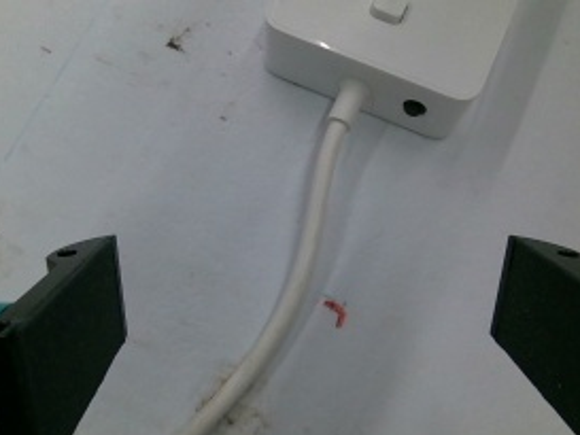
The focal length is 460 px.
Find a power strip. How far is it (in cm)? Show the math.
Location: (415, 47)
Edge pixels: (268, 68), (489, 68)
Apparent span = 489 - 268 = 221 px
Physical span: about 8.5 cm
Depth = focal length * physical span / apparent span = 460 * 8.5 / 221 = 17.7 cm
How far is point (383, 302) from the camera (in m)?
0.175
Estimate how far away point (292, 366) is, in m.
0.171
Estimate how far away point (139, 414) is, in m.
0.168
